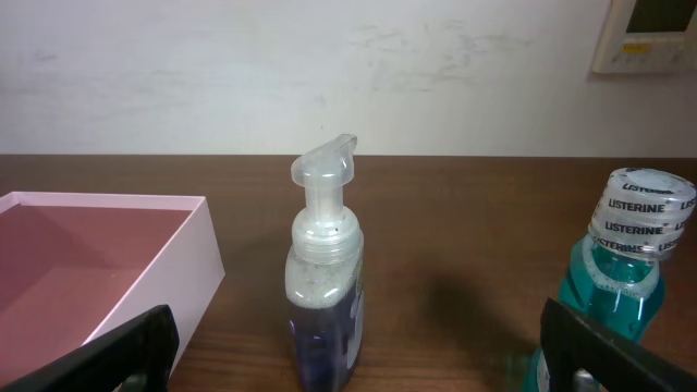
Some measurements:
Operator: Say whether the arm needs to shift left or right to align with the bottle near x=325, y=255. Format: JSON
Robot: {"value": "left"}
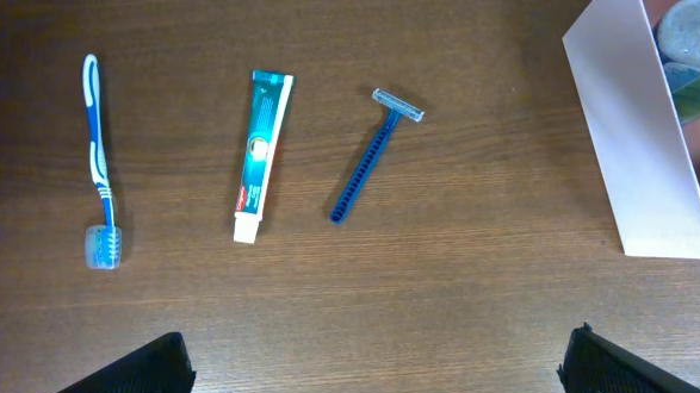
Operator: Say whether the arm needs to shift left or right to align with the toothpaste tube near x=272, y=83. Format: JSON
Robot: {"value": "left"}
